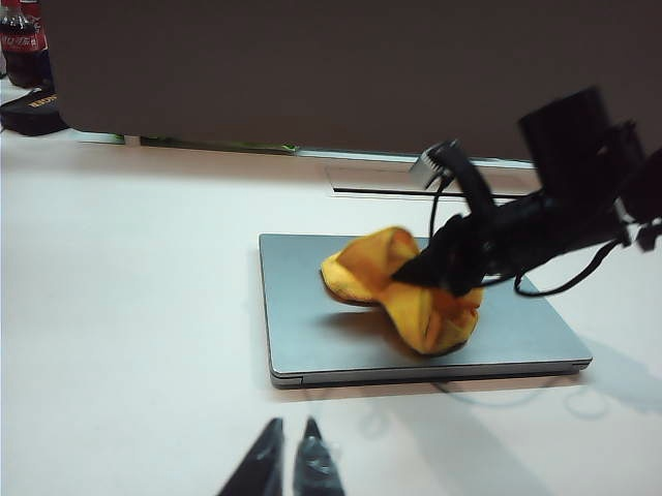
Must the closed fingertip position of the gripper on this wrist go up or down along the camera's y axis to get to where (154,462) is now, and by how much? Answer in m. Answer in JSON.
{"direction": "down", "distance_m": 0.116}

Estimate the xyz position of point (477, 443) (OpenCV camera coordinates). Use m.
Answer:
(0.114, 0.162, 0.393)

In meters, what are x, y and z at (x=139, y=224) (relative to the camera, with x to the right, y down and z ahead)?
(-0.253, -0.031, 0.593)

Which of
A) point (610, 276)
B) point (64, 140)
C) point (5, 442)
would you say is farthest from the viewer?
point (64, 140)

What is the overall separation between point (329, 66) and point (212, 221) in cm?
32.6

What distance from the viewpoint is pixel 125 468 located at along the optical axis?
33.4 cm

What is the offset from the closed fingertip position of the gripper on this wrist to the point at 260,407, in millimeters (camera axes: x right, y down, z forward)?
(-57, 94, 297)

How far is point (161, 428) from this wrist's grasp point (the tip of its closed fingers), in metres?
0.315

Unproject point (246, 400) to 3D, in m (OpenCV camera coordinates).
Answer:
(-0.078, 0.127, 0.396)

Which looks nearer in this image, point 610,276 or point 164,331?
point 164,331

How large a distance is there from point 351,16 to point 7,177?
0.540 meters

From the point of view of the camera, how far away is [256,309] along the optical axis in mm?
491

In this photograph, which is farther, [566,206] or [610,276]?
[610,276]

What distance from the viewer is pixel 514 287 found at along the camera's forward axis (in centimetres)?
52.9

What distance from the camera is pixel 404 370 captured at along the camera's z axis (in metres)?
0.425

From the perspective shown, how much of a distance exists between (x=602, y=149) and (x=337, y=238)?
1.052 ft

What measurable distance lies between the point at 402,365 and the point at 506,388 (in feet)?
0.354

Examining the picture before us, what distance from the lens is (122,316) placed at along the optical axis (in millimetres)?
457

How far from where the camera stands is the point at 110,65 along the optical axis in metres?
0.703

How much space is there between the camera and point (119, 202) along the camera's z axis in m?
0.630

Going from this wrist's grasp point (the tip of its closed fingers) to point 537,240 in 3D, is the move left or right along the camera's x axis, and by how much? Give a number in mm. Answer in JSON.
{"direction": "right", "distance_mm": 171}

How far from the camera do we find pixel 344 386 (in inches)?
16.63

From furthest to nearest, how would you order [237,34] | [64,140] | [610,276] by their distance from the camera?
[64,140]
[237,34]
[610,276]

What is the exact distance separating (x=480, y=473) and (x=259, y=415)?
0.181 m

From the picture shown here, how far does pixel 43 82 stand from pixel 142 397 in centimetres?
84.8

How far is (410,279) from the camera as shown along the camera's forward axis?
0.449 m

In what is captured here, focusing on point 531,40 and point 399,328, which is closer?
point 399,328
